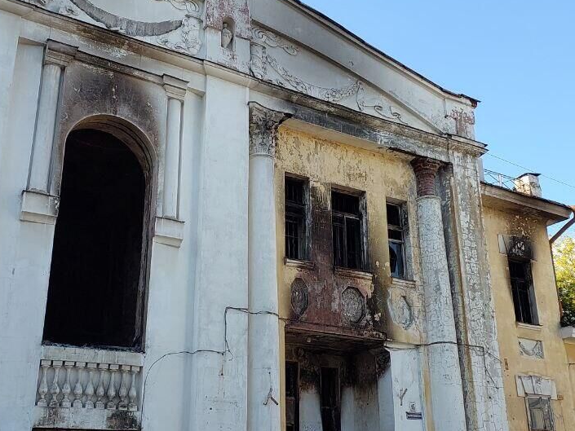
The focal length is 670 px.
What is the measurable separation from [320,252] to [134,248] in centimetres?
337

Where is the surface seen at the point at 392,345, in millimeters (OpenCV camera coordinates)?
(1968, 2429, 12535)

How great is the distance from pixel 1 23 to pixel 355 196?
712cm

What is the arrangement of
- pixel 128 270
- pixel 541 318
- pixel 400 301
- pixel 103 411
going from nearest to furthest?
pixel 103 411 → pixel 128 270 → pixel 400 301 → pixel 541 318

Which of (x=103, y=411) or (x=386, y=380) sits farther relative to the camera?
(x=386, y=380)

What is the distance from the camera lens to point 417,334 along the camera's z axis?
12875 millimetres

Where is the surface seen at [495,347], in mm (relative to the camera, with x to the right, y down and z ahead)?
(4120, 2620, 13305)

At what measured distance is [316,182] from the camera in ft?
42.1

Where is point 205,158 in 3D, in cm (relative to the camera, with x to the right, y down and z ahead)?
(-133, -93, 1086)

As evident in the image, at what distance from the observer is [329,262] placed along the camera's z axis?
1223cm

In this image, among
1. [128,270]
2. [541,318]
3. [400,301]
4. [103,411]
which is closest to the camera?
[103,411]

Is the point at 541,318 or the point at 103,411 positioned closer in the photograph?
the point at 103,411

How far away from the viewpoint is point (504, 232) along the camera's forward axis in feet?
53.3

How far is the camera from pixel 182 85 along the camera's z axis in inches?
437

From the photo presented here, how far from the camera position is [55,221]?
930cm

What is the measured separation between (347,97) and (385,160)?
62.1 inches

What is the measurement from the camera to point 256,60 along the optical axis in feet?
40.2

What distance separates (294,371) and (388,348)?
5.96 feet

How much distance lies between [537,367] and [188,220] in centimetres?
932

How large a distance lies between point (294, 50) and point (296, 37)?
27 cm

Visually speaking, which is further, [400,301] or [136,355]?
[400,301]

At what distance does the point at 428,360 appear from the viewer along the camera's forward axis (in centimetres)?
1277

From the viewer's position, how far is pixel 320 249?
40.2ft
